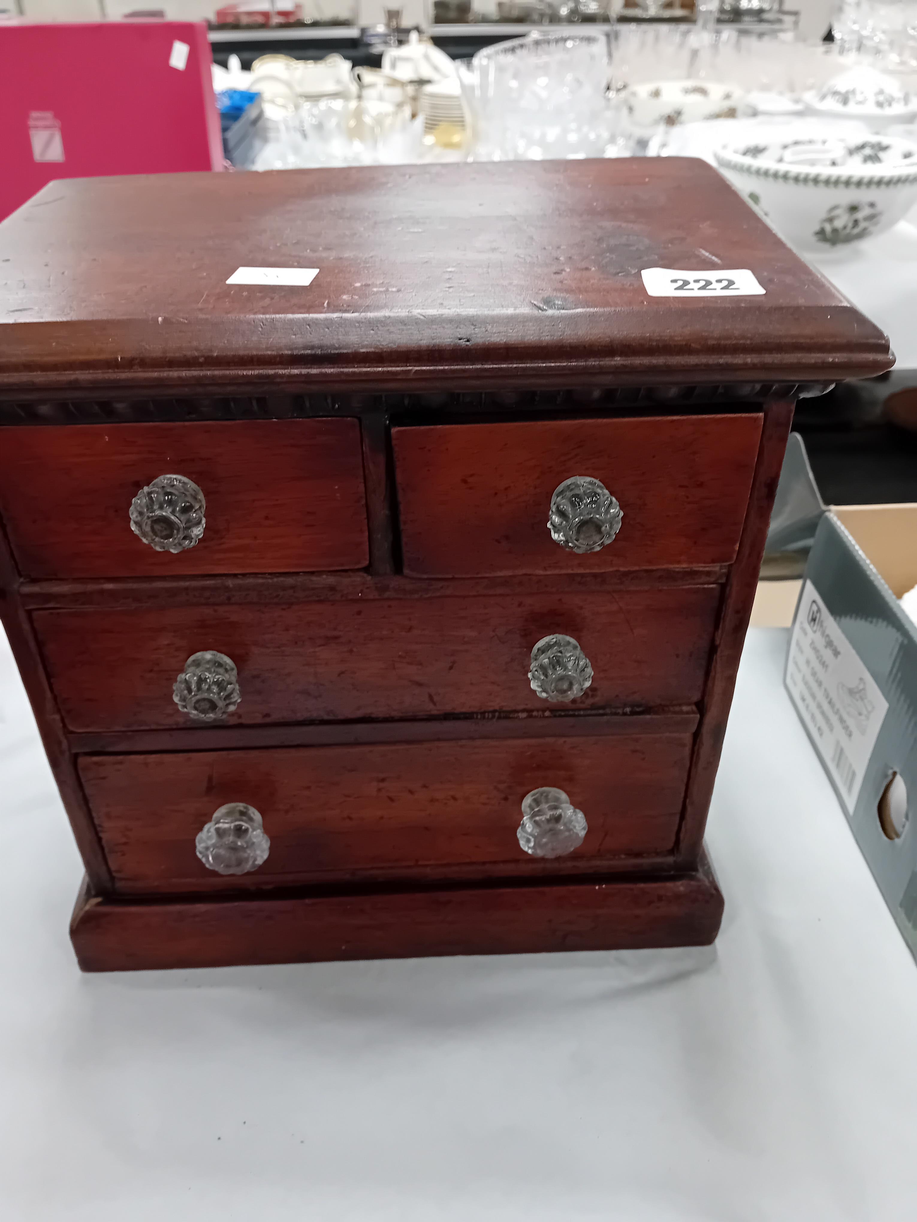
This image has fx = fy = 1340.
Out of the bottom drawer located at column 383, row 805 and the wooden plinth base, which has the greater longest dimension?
the wooden plinth base

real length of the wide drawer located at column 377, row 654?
30.8 cm

